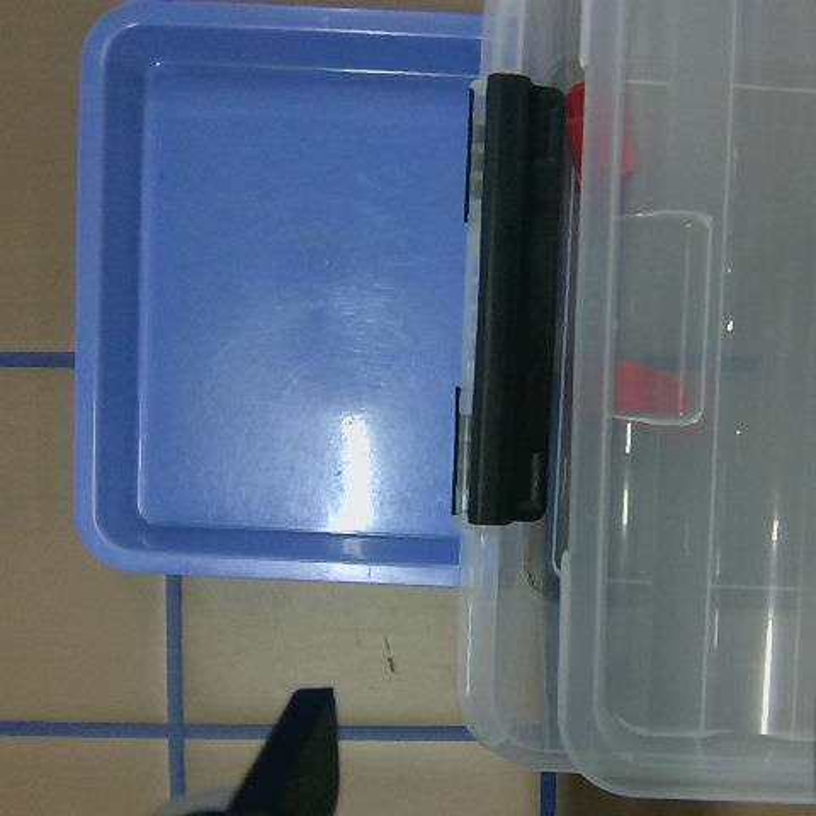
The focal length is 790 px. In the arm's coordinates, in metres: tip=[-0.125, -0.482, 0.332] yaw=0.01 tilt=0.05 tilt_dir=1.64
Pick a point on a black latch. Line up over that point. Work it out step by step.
Black latch: pixel (526, 119)
Where the gripper would land: (543, 473)
Offset right in the picture ≈ -0.009 m
Offset up in the picture ≈ 0.166 m
Picture right, in the arm's axes = (cos(yaw), sin(yaw)) = (cos(0.01), sin(0.01)) = (1.000, 0.010)
Picture up, in the arm's axes = (-sin(yaw), cos(yaw)) = (-0.010, 1.000)
Move = offset right * picture right + offset up * picture up = -0.009 * (1.000, 0.010) + 0.166 * (-0.010, 1.000) = (-0.011, 0.166) m
Goal = tip + move = (-0.125, -0.482) + (-0.011, 0.166) = (-0.136, -0.316) m
Distance to move = sqrt((-0.011)^2 + 0.166^2) = 0.166 m
Already lined up (within 0.02 m)? 0.166 >= 0.02, so no
